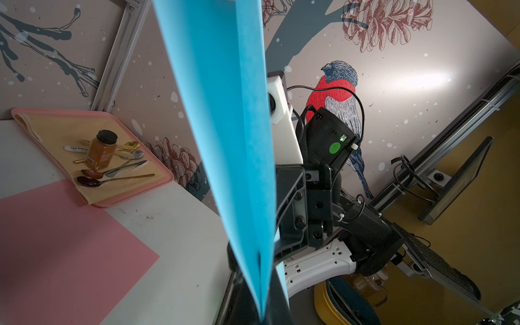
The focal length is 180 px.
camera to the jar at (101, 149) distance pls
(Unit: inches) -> 19.2 in
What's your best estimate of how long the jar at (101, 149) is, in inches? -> 4.4 in
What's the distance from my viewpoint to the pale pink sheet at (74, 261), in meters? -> 0.354 m
